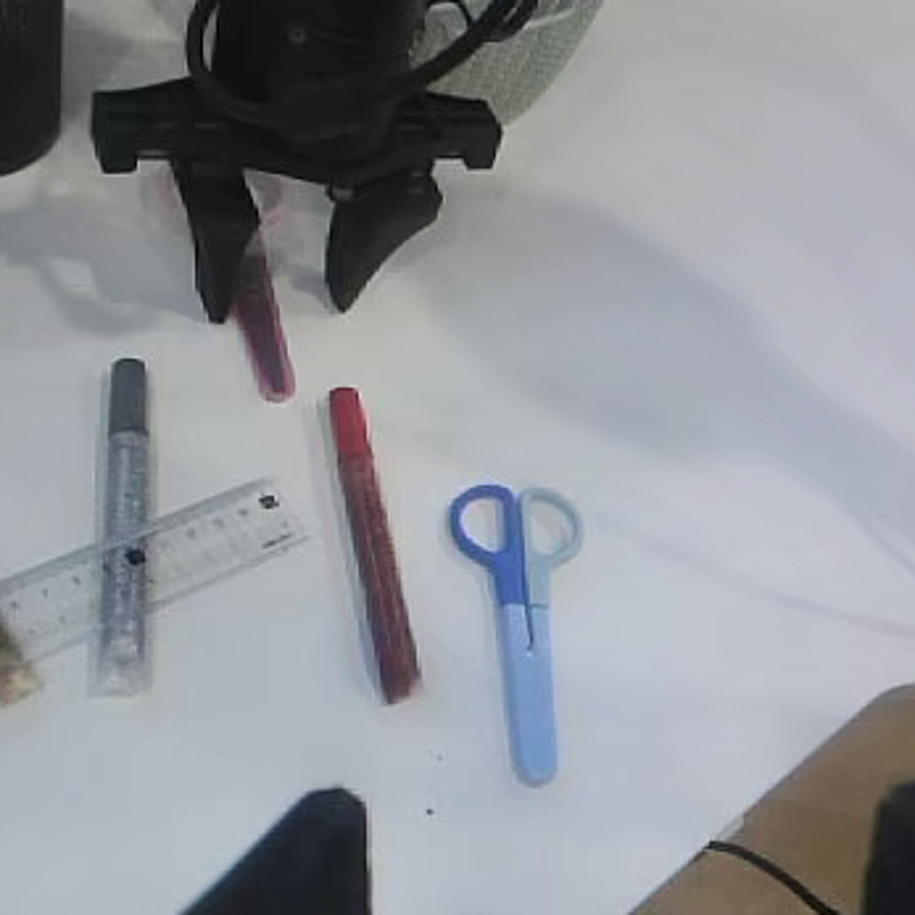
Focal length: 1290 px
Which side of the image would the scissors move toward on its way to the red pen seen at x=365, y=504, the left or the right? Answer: left
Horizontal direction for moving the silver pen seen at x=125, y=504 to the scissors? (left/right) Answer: right
